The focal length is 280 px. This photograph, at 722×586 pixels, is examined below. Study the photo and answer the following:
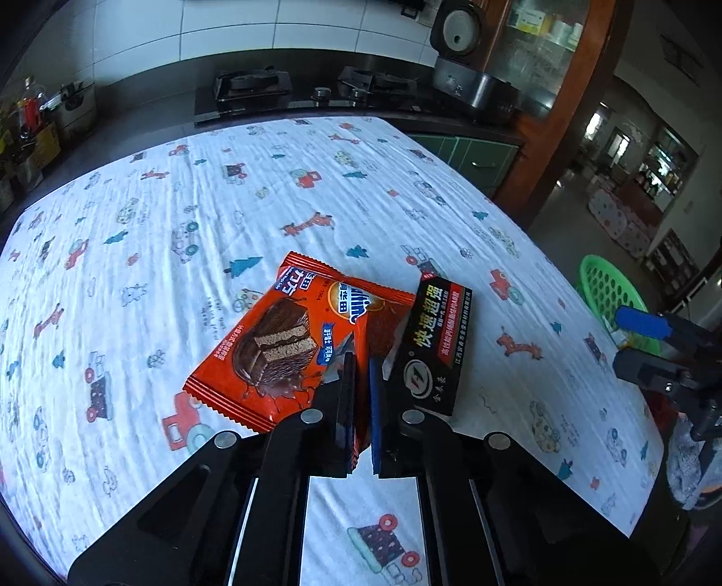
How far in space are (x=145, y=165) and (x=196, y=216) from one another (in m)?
0.19

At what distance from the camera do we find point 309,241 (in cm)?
23.6

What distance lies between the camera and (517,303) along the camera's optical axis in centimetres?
24.2

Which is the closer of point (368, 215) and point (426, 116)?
point (368, 215)

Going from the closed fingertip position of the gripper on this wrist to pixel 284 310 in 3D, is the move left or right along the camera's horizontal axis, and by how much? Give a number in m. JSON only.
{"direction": "left", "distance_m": 0.043}

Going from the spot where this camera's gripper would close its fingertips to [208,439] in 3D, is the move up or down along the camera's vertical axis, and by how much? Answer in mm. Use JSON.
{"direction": "down", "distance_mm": 51}

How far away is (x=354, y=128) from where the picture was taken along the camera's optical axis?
43.3cm

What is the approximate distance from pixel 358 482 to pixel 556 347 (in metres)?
0.21

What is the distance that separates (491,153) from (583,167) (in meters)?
5.24

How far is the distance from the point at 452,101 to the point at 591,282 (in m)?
0.76

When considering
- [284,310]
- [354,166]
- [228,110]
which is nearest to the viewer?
[284,310]

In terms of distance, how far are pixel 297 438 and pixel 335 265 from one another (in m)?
0.17

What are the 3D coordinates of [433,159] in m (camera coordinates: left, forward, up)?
(-0.115, 0.408, 0.213)

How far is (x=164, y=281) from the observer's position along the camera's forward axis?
0.599 ft

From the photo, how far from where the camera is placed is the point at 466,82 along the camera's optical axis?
27.31 inches

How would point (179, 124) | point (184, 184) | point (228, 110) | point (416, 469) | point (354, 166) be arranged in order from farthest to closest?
point (228, 110) > point (179, 124) > point (354, 166) > point (184, 184) > point (416, 469)

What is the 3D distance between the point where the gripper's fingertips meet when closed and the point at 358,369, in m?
0.02

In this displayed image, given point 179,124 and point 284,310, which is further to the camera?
point 179,124

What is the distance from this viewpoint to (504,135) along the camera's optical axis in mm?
801

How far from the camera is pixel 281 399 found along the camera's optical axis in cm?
11.5

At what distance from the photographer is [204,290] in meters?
0.19

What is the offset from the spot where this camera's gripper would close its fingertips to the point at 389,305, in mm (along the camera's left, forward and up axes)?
(-15, 22, 27)

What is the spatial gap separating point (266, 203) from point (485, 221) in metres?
0.26

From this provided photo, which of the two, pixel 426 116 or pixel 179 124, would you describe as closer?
pixel 179 124

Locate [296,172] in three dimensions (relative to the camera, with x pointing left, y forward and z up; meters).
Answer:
(0.079, 0.304, 0.141)

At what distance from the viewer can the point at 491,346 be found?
8.08 inches

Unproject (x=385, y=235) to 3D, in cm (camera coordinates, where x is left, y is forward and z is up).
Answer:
(-2.1, 26.0, 5.2)
